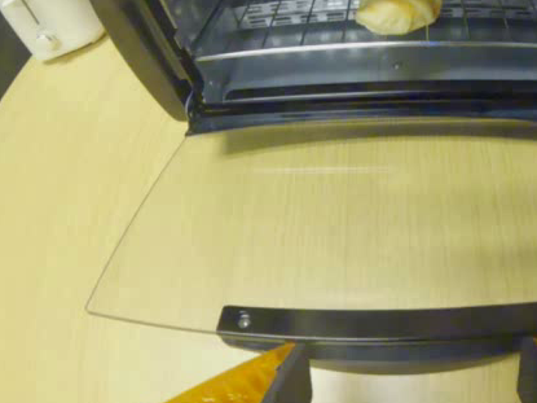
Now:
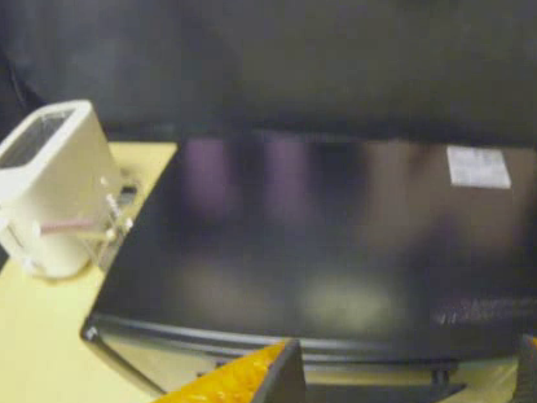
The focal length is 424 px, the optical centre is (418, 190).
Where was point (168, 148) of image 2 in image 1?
out of view
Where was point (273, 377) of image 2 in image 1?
on the gripper
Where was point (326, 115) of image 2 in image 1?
out of view
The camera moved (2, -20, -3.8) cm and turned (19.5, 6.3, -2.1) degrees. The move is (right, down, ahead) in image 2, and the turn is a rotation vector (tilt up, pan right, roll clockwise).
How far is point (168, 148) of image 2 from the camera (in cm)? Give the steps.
In image 1: out of view, so can't triangulate
Estimated depth ≈ 71.6 cm
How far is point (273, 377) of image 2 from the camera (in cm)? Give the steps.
In image 1: it moves with the camera, so can't triangulate
Estimated depth ≈ 11.1 cm
